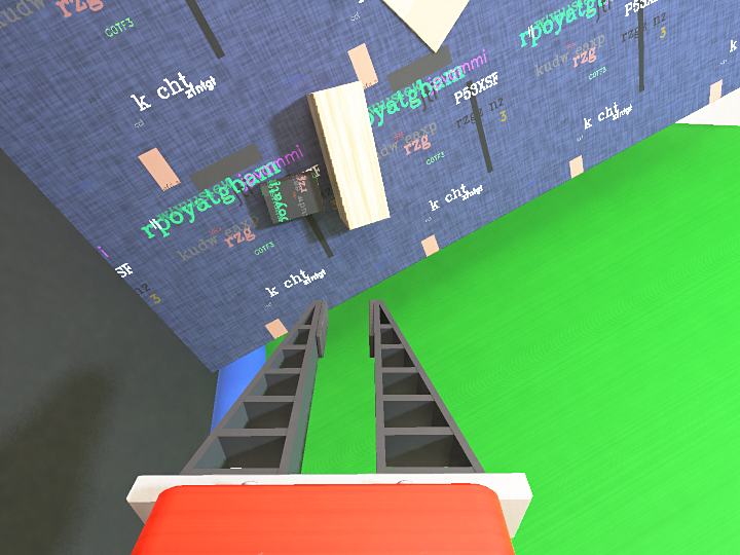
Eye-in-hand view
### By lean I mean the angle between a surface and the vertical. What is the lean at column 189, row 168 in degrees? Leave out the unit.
90

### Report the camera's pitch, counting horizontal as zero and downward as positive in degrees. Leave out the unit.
60

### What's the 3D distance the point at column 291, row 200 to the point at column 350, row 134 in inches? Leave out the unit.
3.6

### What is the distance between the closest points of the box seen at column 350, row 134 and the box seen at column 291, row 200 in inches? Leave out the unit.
0.6

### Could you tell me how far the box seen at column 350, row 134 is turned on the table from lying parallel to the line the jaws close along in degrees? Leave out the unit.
77

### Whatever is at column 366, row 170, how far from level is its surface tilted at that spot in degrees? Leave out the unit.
0

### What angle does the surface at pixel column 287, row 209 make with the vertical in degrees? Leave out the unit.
90

